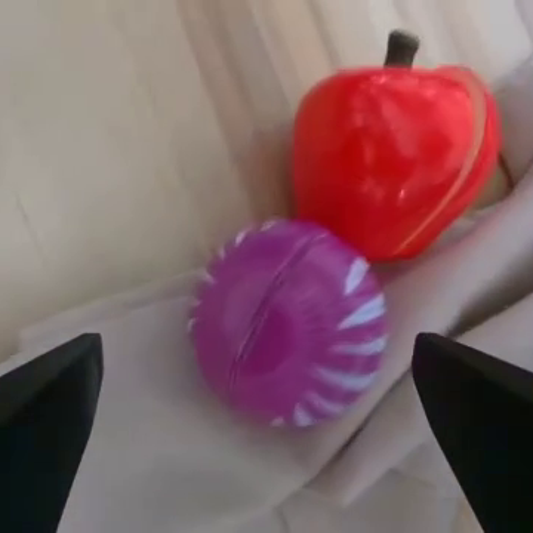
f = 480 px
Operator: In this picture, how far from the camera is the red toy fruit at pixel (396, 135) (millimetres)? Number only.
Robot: 128
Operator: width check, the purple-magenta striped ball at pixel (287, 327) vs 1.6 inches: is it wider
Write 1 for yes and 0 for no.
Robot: 1
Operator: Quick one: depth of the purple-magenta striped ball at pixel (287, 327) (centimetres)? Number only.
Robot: 11.8
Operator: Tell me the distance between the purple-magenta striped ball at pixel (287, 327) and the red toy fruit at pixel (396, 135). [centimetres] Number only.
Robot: 6.0
